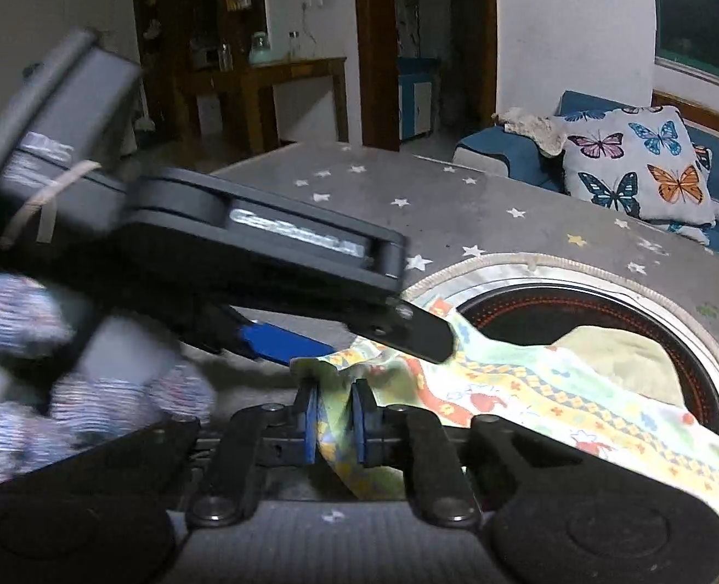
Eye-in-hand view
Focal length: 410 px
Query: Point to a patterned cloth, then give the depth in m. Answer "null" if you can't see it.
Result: column 524, row 394, 0.201 m
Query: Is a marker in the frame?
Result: No.
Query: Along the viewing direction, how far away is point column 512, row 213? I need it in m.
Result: ~0.457 m.
